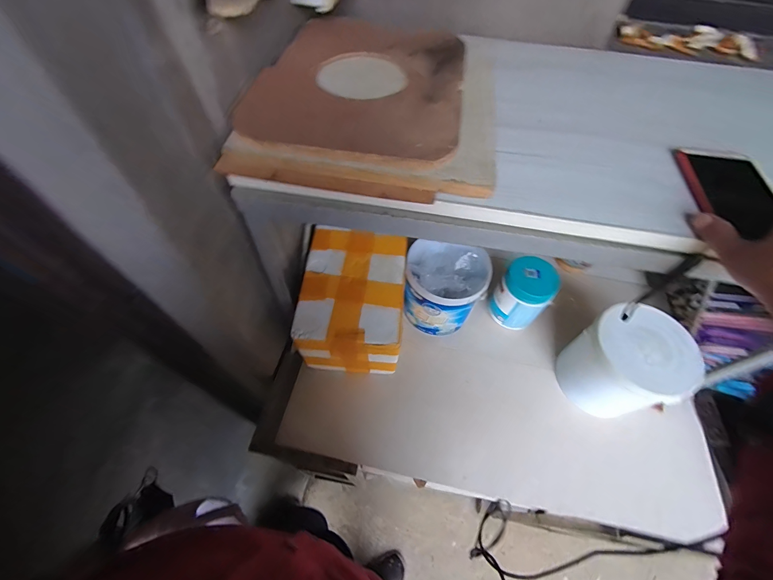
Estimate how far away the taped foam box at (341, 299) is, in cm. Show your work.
Edges: (348, 229), (348, 372)
Physical size: about 27.0 cm
Size in the image = 372 - 229 = 143 px
Focal length: about 340 px
Depth = focal length * physical size / size in the image = 340 * 27.0 / 143 = 64.2 cm
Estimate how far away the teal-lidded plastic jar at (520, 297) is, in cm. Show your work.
Edges: (546, 260), (500, 325)
Physical size: about 15.8 cm
Size in the image = sqrt((546 - 500)^2 + (325 - 260)^2) = 80 px
Depth = focal length * physical size / size in the image = 340 * 15.8 / 80 = 67.2 cm
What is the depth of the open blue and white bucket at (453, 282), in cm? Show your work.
Edges: (445, 242), (445, 335)
Physical size: about 18.8 cm
Size in the image = 335 - 242 = 93 px
Depth = focal length * physical size / size in the image = 340 * 18.8 / 93 = 68.7 cm
